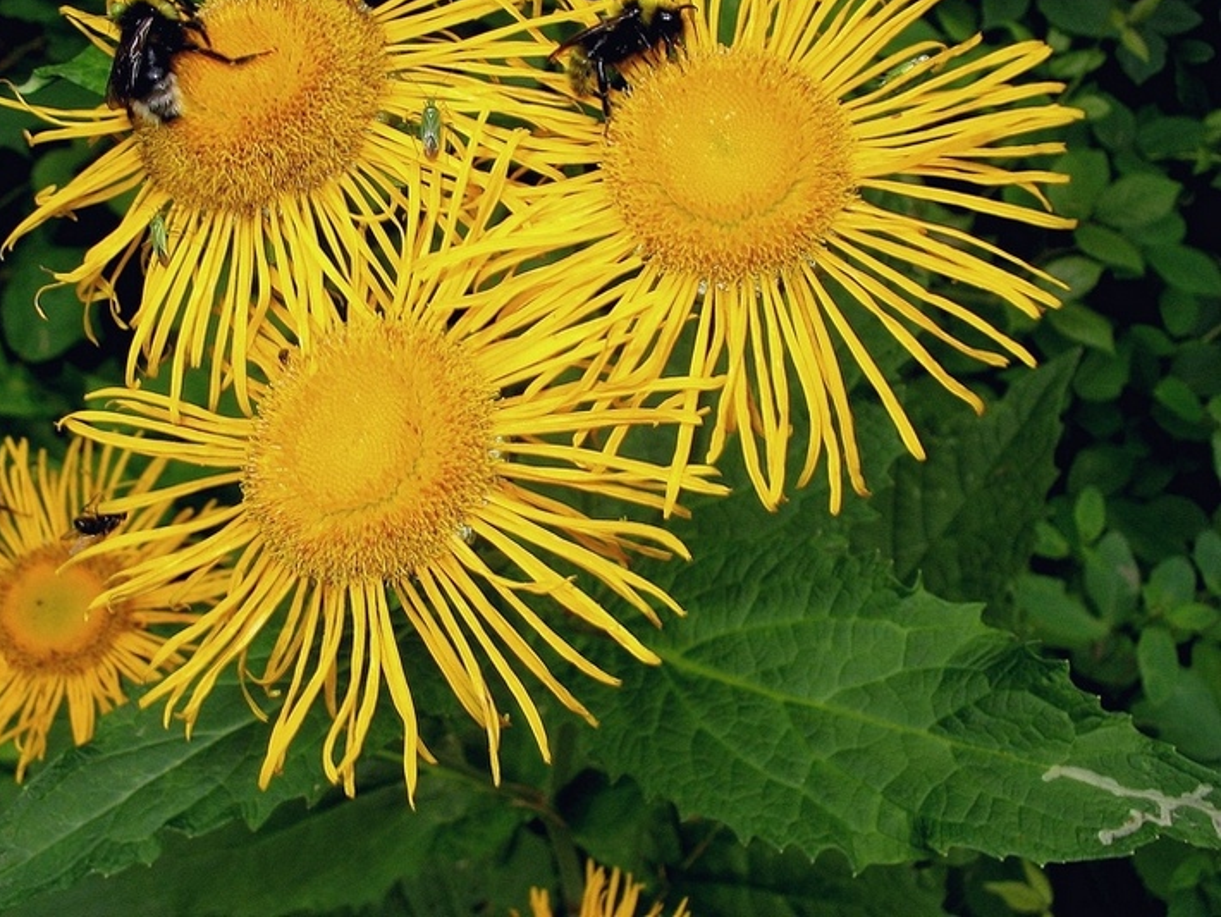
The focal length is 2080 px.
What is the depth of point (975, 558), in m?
0.32
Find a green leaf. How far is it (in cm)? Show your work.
Location: (974, 492)
Opposite edges: (907, 582), (1073, 356)
Size in pixels = √((1073 - 907)² + (582 - 356)²) = 280 px
Actual size ≈ 4.4 cm
Depth = focal length × actual size / size in pixels = 2080 × 4.4 / 280 = 32.7 cm
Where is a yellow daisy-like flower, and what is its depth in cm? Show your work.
Location: (406, 499)
Opposite edges: (148, 695), (649, 381)
Size in pixels = √((649 - 148)² + (695 - 381)²) = 591 px
Actual size ≈ 7.6 cm
Depth = focal length × actual size / size in pixels = 2080 × 7.6 / 591 = 26.7 cm
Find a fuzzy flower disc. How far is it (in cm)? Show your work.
Location: (370, 455)
Opposite edges: (291, 565), (446, 341)
Size in pixels = √((446 - 291)² + (565 - 341)²) = 272 px
Actual size ≈ 3.5 cm
Depth = focal length × actual size / size in pixels = 2080 × 3.5 / 272 = 26.8 cm
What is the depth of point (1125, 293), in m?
0.39
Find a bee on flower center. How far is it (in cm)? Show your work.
Location: (157, 55)
Opposite edges: (133, 121), (177, 2)
Size in pixels = √((177 - 133)² + (121 - 2)²) = 127 px
Actual size ≈ 1.7 cm
Depth = focal length × actual size / size in pixels = 2080 × 1.7 / 127 = 27.8 cm
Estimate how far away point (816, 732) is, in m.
0.25
